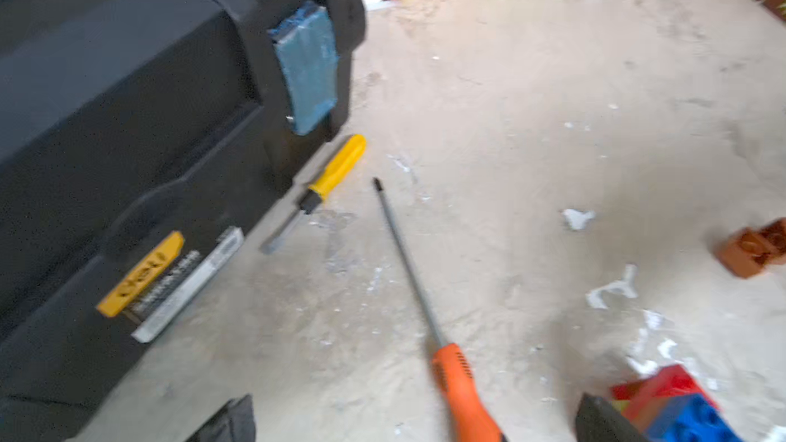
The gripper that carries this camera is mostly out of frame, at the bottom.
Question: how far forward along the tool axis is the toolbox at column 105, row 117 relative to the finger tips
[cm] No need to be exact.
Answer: 9cm

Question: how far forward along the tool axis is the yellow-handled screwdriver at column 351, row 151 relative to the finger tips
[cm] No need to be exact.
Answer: 26cm

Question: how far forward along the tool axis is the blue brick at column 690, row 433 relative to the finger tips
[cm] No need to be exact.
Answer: 5cm

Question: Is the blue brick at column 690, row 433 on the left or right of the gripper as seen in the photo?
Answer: right

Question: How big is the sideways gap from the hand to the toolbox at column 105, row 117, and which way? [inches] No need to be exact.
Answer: left by 5in

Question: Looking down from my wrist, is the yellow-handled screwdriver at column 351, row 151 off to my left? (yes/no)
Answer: yes

